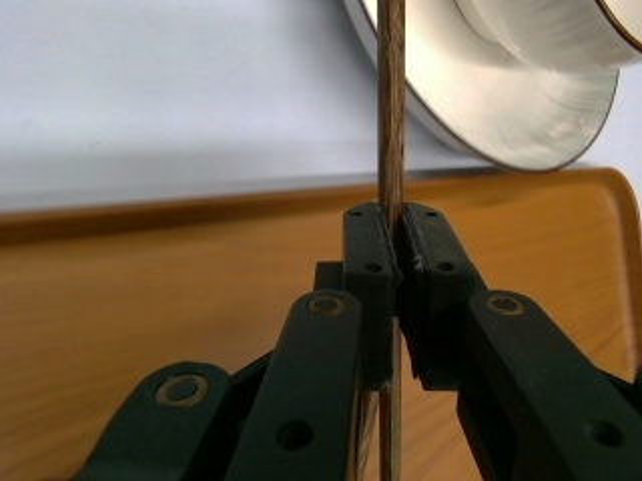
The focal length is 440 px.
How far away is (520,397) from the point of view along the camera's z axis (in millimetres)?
54

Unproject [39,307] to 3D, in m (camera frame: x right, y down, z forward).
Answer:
(-0.068, 0.016, 0.111)

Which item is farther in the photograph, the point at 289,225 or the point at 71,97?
the point at 289,225

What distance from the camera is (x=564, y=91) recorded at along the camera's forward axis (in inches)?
8.32

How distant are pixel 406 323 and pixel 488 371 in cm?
2.5

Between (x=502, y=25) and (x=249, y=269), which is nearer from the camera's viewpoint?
(x=249, y=269)

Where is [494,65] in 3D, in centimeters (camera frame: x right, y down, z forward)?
(8.1, -8.2, 19.6)

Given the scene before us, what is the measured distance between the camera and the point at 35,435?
4.35 inches

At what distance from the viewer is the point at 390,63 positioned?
3.55 inches

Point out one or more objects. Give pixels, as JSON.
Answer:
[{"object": "chopstick", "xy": [390, 111]}]

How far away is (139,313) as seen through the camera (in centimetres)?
12.2

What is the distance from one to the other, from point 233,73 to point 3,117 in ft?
0.203

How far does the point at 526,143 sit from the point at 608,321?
0.136m

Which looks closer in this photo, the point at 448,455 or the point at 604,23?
the point at 604,23

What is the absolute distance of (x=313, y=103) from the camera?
156 mm

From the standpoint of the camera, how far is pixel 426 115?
0.522 ft

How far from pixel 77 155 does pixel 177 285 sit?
0.043 meters

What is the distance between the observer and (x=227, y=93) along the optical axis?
14.1 centimetres
